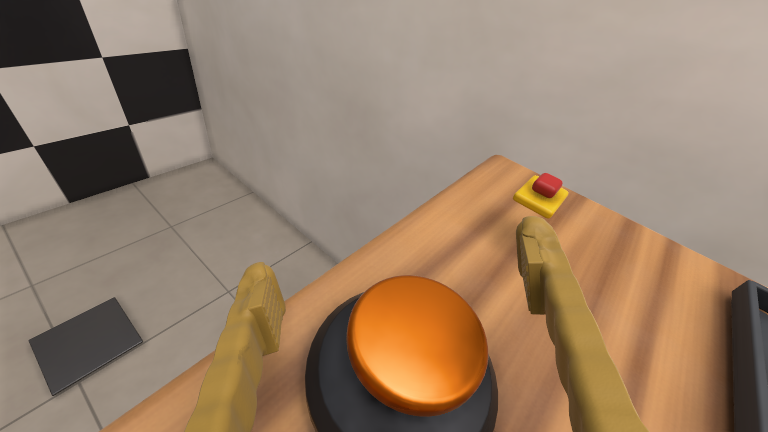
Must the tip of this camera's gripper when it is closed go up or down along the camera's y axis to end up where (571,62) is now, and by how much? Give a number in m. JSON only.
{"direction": "up", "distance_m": 0.256}

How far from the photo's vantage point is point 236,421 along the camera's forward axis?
9.7cm

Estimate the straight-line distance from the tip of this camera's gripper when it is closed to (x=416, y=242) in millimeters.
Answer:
103

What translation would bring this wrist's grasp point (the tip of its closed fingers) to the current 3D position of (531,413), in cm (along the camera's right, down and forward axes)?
(7.8, 8.5, 1.2)

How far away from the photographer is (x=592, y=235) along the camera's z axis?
31.8 cm

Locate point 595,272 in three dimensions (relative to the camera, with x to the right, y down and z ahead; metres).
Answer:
(0.181, 0.048, 0.280)

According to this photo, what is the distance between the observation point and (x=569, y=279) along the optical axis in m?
0.116

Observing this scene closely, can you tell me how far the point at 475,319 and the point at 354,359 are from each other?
6.5cm

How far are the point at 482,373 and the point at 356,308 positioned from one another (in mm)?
65

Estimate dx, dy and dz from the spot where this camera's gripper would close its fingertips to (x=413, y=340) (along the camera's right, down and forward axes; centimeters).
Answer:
(0.8, 3.2, -2.0)

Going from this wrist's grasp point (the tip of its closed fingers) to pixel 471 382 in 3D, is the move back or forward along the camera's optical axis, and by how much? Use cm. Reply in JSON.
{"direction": "back", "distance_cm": 3.1}

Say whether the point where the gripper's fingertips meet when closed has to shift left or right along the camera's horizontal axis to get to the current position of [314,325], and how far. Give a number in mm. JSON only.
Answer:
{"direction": "left", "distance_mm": 50}

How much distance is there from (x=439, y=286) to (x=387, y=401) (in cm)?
6.5

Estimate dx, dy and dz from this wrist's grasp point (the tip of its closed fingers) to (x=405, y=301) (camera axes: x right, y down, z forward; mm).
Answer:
(5, 18, -4)

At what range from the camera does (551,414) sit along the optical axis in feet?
0.616

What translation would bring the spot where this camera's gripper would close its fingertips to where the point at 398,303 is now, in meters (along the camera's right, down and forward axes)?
(0.002, 0.018, -0.006)

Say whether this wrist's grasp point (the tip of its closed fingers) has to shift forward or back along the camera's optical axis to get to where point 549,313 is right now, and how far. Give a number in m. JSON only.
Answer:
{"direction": "back", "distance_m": 0.061}

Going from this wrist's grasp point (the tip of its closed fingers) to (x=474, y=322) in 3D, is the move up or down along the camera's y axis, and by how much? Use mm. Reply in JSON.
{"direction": "down", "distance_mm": 27}

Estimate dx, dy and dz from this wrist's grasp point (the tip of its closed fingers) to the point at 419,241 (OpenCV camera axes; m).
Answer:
(0.024, -0.005, 0.102)

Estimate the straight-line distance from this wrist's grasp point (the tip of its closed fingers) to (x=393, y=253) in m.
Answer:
0.087
